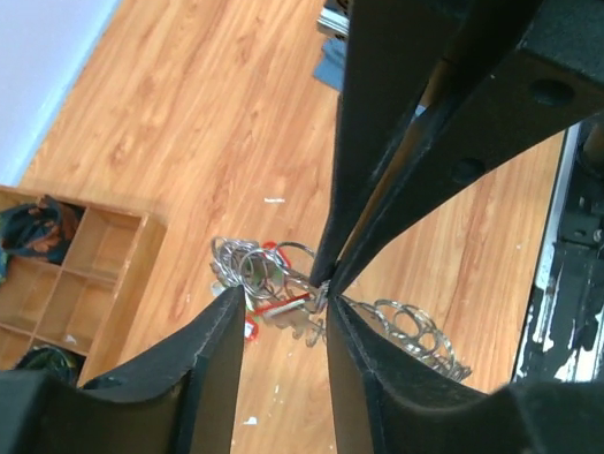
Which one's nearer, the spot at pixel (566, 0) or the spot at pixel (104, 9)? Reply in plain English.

The spot at pixel (566, 0) is nearer.

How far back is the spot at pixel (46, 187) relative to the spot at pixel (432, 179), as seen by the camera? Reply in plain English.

It's 52.9 cm deeper.

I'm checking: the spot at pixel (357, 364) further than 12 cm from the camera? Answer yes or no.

no

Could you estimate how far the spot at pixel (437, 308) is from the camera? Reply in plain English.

Estimated at 46.0 cm.

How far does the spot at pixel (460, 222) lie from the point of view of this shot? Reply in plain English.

About 48.9 cm from the camera.

